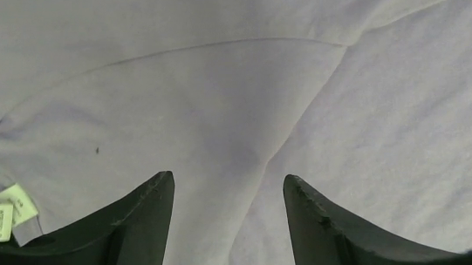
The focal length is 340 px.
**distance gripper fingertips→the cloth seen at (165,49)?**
About 0.084 m straight-line.

